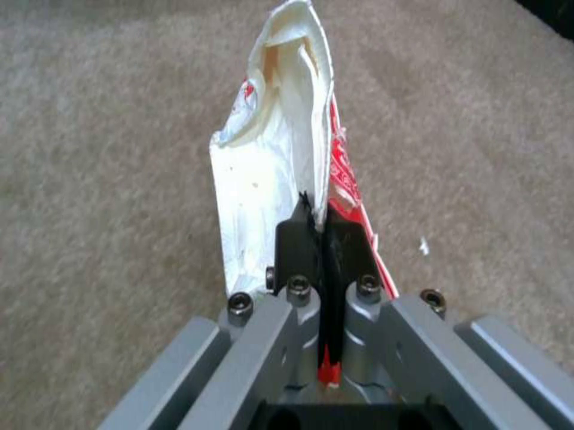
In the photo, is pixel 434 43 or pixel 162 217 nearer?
pixel 162 217

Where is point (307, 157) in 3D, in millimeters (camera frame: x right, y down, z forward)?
(10, -21, 142)

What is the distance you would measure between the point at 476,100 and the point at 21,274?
399 millimetres

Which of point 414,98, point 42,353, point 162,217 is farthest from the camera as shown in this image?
point 414,98

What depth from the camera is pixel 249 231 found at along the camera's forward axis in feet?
0.525

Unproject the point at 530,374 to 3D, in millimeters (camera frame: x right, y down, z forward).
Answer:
(54, 27, 65)

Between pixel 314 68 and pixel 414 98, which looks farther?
pixel 414 98

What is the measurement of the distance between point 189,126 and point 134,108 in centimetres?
4.0

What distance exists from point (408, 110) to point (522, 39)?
0.300 metres

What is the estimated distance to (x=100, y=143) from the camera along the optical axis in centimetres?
18.5

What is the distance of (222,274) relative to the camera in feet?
0.535

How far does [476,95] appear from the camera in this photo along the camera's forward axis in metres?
0.323

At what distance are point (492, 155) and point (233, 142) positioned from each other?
251 millimetres

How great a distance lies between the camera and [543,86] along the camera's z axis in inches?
14.61

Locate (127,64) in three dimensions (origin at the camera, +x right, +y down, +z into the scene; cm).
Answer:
(-12.4, -8.8, 22.3)

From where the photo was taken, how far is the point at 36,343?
13.0cm

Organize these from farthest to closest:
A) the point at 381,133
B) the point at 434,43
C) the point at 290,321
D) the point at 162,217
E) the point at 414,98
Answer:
1. the point at 434,43
2. the point at 414,98
3. the point at 381,133
4. the point at 162,217
5. the point at 290,321

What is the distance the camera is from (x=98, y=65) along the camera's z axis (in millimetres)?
216

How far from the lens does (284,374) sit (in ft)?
0.261

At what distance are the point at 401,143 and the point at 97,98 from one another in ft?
0.783

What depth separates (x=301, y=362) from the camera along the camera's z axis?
9.1 centimetres

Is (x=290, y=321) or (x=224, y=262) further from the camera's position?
(x=224, y=262)

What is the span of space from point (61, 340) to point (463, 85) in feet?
1.282
